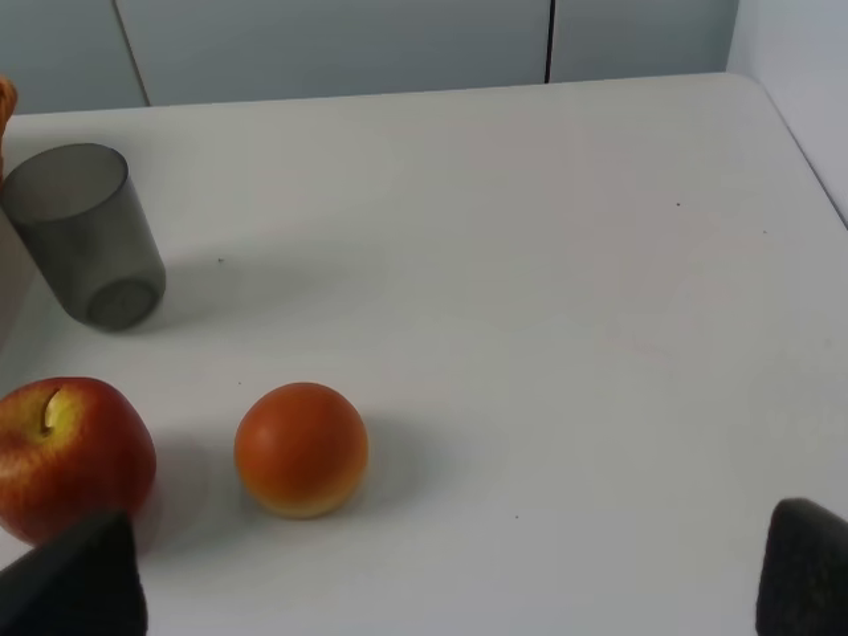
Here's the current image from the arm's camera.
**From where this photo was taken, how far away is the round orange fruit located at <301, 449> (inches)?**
15.3 in

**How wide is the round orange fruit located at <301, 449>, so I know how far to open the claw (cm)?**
6.6 cm

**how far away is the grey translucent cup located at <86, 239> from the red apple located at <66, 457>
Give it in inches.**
5.6 in

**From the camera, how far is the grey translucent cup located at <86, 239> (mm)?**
455 mm

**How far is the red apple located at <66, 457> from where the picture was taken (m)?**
0.364 m

